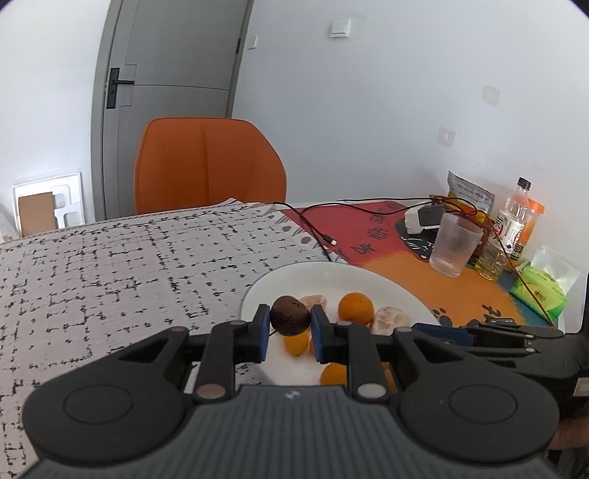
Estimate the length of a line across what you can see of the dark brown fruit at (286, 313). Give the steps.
Real size ≈ 2.2 cm
Edge pixels: (274, 302), (304, 331)
Size in pixels = √((304 - 274)² + (331 - 302)²) = 42 px
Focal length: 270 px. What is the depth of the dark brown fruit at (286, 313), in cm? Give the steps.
Depth = focal length × real size / size in pixels = 270 × 2.2 / 42 = 14.1 cm
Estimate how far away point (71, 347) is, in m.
0.178
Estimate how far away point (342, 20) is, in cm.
81.1
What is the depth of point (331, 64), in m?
0.930
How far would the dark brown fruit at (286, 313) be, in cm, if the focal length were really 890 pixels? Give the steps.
Depth = focal length × real size / size in pixels = 890 × 2.2 / 42 = 46.6 cm
